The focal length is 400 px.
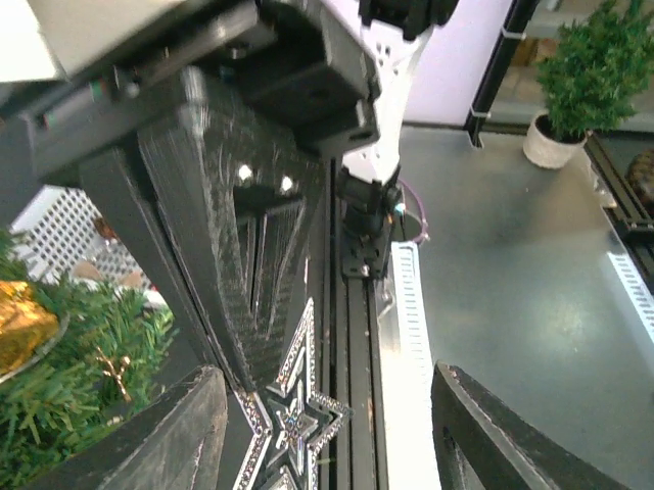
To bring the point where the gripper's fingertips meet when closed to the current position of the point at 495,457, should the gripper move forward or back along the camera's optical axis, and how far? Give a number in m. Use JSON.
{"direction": "back", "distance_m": 0.035}

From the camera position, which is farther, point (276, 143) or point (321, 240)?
point (321, 240)

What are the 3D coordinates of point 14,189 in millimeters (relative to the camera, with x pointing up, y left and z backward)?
(99, 531, -672)

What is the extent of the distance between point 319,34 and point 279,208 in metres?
0.058

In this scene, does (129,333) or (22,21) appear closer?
(22,21)

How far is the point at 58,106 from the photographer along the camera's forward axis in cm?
11.4

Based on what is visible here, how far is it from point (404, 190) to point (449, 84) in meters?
0.252

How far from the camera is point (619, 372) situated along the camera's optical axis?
21.52 inches

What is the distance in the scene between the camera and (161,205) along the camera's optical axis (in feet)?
0.339

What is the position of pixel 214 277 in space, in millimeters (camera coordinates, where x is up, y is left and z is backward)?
(-8, 30, -105)

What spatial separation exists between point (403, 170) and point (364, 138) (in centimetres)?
65.7

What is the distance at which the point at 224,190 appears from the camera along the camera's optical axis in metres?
0.101

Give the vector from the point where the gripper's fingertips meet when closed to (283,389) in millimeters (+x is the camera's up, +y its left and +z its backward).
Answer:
(-15, 16, -41)

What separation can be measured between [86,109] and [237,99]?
42 millimetres

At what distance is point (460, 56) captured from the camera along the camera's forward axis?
29.70 inches

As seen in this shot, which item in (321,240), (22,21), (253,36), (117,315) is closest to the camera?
(22,21)

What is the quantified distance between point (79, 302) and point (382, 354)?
0.395 m

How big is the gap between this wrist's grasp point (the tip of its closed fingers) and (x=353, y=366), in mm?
448

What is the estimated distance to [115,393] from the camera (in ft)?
0.993

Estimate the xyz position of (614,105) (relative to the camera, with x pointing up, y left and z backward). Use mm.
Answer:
(235, -472, -656)

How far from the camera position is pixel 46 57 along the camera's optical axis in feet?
0.268

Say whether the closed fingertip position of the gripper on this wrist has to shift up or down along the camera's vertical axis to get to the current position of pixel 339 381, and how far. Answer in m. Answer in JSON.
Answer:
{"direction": "down", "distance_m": 0.138}

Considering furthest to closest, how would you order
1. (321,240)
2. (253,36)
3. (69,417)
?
(321,240)
(69,417)
(253,36)

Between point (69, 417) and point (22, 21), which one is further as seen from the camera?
point (69, 417)

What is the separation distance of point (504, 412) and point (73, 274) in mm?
627

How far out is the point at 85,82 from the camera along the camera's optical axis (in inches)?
4.22

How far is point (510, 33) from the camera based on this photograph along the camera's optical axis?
27.58 inches
